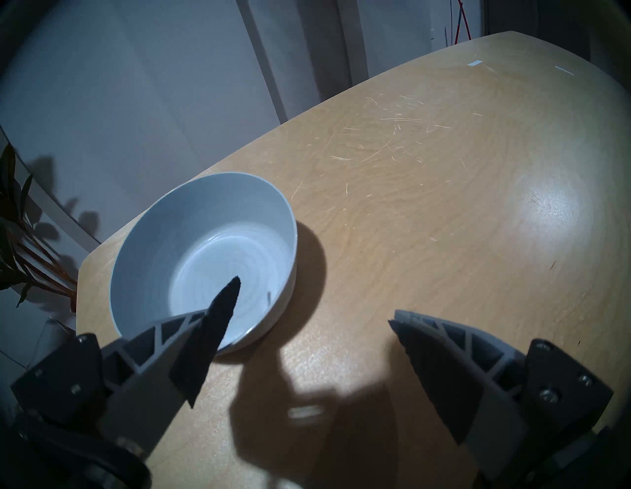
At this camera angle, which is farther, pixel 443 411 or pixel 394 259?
pixel 394 259

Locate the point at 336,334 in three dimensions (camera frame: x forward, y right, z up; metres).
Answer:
(0.137, 0.014, -0.052)

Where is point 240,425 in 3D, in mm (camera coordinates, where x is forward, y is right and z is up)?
(117, -38, -97)

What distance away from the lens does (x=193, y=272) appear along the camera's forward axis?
0.555 feet

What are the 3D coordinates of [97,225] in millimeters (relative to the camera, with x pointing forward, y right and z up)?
(1208, -1235, 112)

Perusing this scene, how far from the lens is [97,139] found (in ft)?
3.309

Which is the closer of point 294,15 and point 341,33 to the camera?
point 294,15

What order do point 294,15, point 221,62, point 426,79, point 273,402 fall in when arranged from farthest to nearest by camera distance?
1. point 294,15
2. point 221,62
3. point 426,79
4. point 273,402

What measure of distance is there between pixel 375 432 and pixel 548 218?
0.597 feet

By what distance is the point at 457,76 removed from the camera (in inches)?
12.30

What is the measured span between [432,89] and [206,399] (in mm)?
418

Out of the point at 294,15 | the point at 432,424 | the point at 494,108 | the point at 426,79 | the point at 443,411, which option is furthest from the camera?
the point at 294,15

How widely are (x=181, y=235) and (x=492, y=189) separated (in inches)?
9.48

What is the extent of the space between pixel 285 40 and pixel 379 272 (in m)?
1.737

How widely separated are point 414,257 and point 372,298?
0.040 meters

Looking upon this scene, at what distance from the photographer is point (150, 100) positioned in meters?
1.080

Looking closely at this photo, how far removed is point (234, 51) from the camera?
1.048 meters

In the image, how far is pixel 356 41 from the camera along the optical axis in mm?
1459

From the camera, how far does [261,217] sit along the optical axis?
0.172 metres

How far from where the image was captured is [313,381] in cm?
12.4

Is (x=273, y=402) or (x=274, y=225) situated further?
(x=274, y=225)

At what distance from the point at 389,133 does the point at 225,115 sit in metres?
1.231

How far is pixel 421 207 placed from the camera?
178 mm
